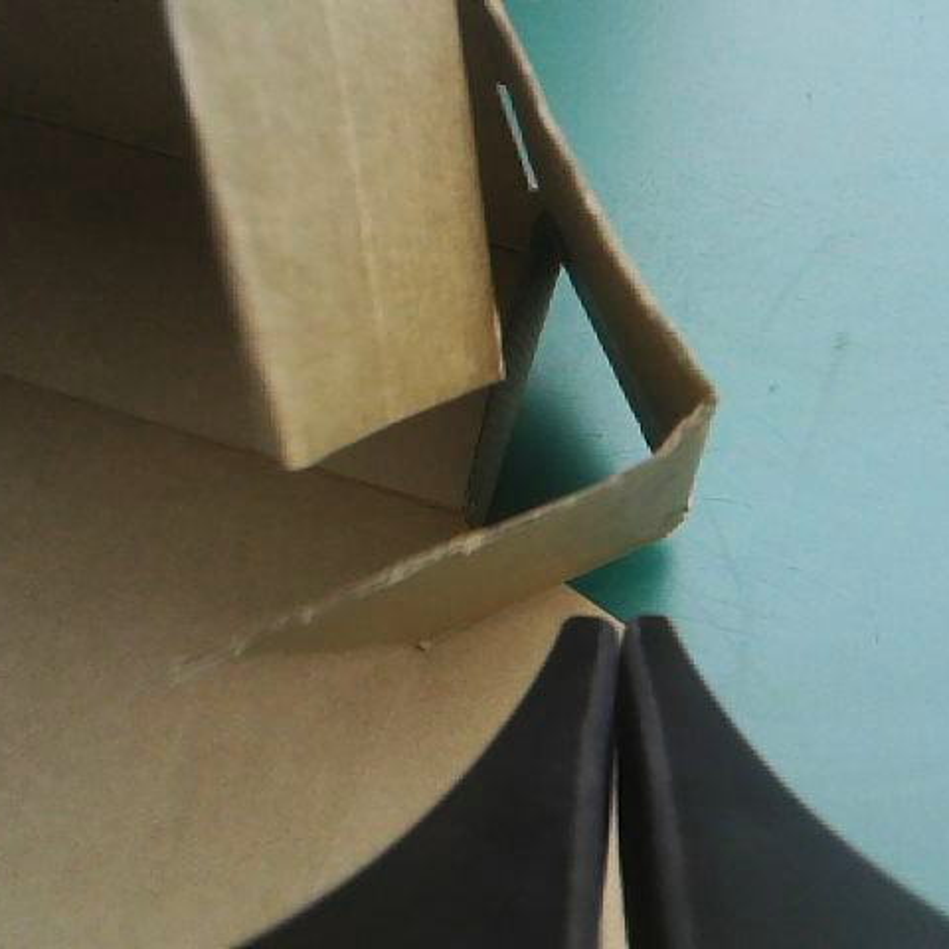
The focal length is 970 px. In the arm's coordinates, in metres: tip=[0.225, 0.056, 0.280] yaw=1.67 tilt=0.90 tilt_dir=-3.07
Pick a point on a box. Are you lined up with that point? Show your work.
Box: pixel (163, 208)
Going straight down, the gripper lands at: (575, 878)
Error right in the picture ≈ -0.178 m
Error up in the picture ≈ 0.248 m
Picture right, in the arm's axes = (cos(yaw), sin(yaw)) = (cos(1.67), sin(1.67)) = (-0.099, 0.995)
Picture up, in the arm's axes = (-sin(yaw), cos(yaw)) = (-0.995, -0.099)
Move = error right × picture right + error up × picture up = -0.178 × (-0.099, 0.995) + 0.248 × (-0.995, -0.099) = (-0.229, -0.202) m
Target = tip + move = (0.225, 0.056) + (-0.229, -0.202) = (-0.004, -0.146) m
Length of the move = √((-0.229)² + (-0.202)²) = 0.305 m
Lined up (within 0.02 m)? 0.305 ≥ 0.02, so no
